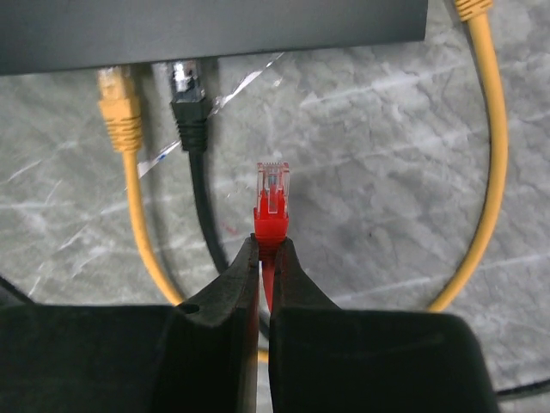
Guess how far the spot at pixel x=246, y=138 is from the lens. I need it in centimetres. 15.4 centimetres
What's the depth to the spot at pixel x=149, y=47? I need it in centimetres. 11.7 centimetres
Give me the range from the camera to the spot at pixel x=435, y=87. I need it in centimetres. 14.0 centimetres
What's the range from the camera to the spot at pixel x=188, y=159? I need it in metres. 0.159 metres
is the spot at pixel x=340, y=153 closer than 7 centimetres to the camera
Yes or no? no
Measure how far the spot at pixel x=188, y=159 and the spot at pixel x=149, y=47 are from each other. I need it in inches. 2.1 inches
